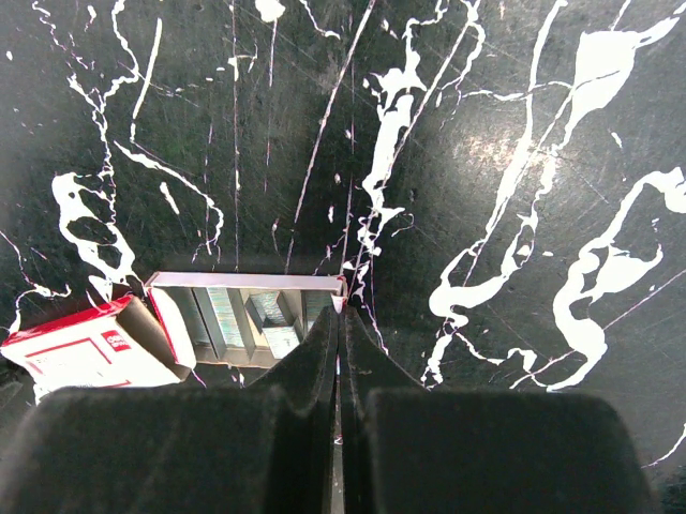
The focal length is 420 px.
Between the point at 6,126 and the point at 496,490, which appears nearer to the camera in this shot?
the point at 496,490

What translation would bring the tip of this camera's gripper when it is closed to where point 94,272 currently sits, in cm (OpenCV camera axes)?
(-9.2, -1.6, 0.7)

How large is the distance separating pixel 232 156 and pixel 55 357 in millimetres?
118

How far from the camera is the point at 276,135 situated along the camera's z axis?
0.118 m

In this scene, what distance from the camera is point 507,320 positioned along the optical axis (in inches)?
5.69

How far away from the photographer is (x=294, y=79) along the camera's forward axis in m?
0.109

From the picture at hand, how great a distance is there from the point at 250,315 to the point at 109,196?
0.061 m

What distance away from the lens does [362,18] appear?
0.099 meters

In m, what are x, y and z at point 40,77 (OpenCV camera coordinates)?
(-0.085, -0.052, 0.117)

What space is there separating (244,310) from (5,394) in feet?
0.429

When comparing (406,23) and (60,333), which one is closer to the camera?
(406,23)

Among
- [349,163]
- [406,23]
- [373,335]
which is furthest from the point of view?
[373,335]

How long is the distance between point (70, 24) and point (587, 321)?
0.580ft

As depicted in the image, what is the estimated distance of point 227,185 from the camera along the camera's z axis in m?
0.129

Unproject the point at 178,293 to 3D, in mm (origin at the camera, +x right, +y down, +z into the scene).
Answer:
(-58, 12, 148)

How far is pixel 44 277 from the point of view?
161 millimetres

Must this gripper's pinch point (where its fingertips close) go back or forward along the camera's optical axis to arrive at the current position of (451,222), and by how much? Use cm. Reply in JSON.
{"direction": "back", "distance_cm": 2.3}

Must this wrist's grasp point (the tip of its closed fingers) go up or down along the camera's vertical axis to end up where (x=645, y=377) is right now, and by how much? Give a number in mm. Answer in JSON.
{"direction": "down", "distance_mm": 22}

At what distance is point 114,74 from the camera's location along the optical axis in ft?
0.373

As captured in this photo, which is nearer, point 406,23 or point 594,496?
point 594,496

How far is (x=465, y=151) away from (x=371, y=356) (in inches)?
2.37

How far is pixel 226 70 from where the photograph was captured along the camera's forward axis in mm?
109

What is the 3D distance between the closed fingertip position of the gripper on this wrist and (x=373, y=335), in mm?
16

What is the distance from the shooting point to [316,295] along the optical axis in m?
0.145

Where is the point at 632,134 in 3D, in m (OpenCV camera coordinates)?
(0.074, -0.032, 0.106)

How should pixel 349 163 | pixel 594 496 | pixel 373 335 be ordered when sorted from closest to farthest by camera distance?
pixel 594 496, pixel 349 163, pixel 373 335

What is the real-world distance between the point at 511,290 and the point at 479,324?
1.8 cm
